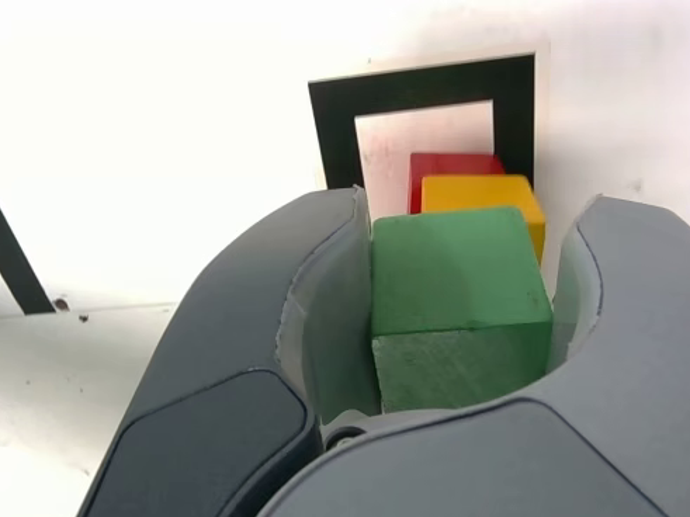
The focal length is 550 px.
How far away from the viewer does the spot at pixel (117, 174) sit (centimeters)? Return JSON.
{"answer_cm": 27.0}
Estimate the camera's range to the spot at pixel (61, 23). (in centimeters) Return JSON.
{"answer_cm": 23.5}
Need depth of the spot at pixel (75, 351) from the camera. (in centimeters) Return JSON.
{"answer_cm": 33.5}
